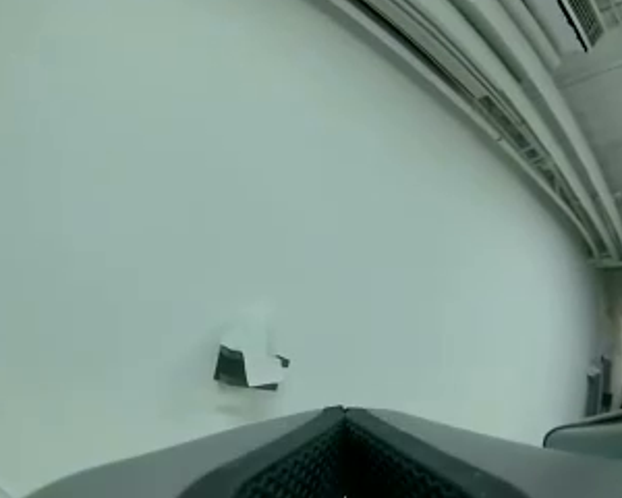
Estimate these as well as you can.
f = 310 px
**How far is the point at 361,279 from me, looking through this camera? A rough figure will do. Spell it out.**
one hundred eleven centimetres

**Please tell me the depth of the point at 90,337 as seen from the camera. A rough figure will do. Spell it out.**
sixty-seven centimetres

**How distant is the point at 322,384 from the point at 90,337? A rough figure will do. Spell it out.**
sixty-nine centimetres

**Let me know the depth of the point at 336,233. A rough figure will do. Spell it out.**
one hundred eight centimetres

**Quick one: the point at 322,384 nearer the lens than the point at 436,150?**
yes

